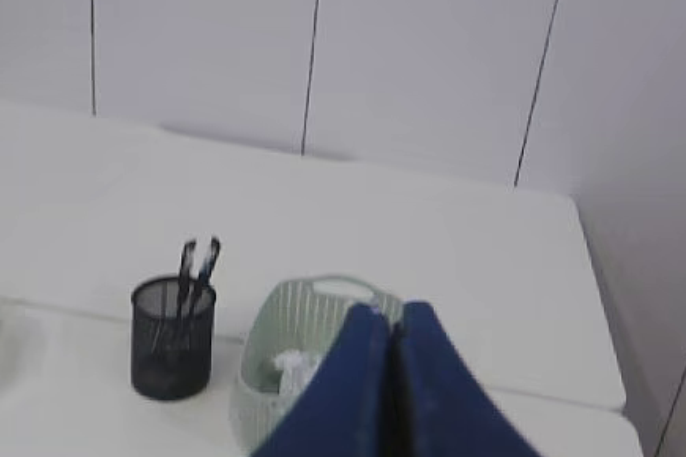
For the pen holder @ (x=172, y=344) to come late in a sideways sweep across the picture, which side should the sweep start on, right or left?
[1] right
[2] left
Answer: 1
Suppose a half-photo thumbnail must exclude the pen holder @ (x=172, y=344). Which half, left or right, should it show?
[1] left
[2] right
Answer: 2
